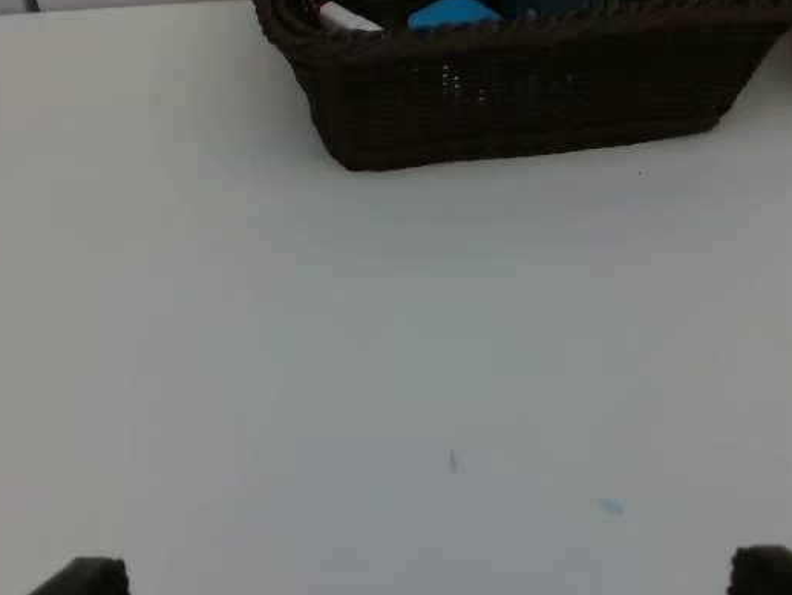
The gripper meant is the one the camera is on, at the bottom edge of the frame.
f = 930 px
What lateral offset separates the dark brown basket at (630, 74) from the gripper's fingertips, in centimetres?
11.5cm right
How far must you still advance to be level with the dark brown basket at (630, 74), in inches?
15.4in
